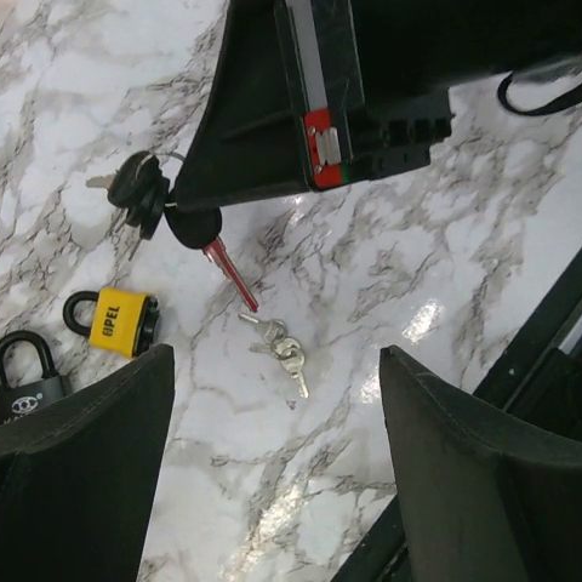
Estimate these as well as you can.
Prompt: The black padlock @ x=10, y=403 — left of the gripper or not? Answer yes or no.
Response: yes

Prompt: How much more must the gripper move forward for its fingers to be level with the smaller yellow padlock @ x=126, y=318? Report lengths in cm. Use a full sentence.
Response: Ignoring sideways offset, the smaller yellow padlock @ x=126, y=318 is ahead of the fingertips along the gripper's axis by 12.2 cm.

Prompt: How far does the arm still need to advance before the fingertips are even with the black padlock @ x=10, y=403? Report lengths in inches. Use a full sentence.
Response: Along the tool axis, the black padlock @ x=10, y=403 sits beyond the tool tip by 2.8 in.

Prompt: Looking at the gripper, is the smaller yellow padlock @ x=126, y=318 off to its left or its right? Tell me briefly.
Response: The smaller yellow padlock @ x=126, y=318 lies to the gripper's left.

